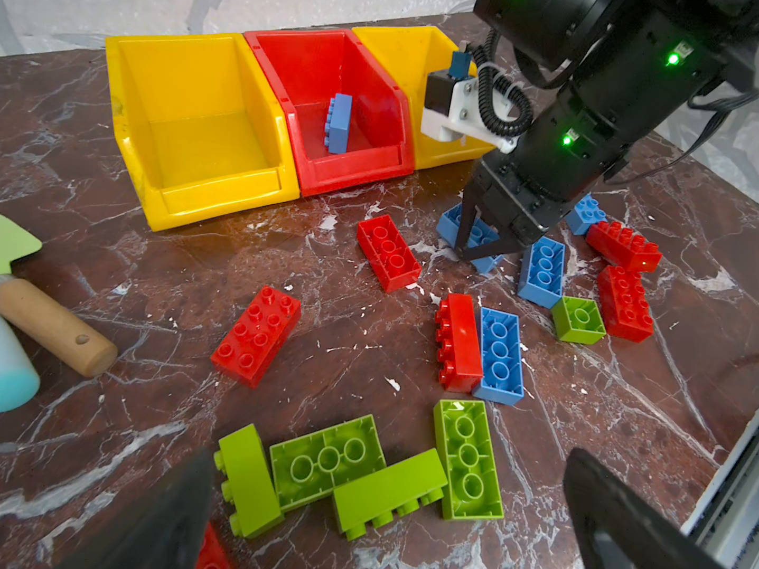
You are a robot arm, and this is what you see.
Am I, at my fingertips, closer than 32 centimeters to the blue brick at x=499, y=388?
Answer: yes
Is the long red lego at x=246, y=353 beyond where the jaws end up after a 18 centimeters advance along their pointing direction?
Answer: no
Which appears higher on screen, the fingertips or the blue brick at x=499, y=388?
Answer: the blue brick at x=499, y=388
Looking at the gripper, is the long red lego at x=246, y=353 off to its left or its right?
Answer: left
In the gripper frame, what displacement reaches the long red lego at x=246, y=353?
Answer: 9.3 centimeters left, 6.9 centimeters down and 13.3 centimeters forward
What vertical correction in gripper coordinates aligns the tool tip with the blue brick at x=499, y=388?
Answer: 10.6 centimeters down
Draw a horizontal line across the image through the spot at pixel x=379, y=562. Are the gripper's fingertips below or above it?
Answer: above
